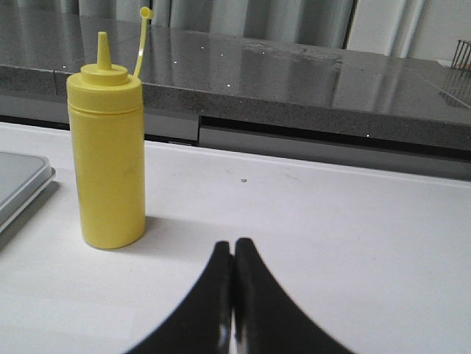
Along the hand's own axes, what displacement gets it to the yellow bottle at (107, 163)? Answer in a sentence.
The gripper should go 11.4 cm left, 3.5 cm down and 19.7 cm forward.
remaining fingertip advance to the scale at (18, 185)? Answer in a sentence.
The forward offset of the scale at (18, 185) from the gripper's fingertips along the gripper's axis is 25.0 cm.
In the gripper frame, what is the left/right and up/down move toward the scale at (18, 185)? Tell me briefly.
It's 22.8 cm left and 7.9 cm down.
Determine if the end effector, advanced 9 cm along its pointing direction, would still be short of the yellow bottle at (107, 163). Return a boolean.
True
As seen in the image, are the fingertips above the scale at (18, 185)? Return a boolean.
False.
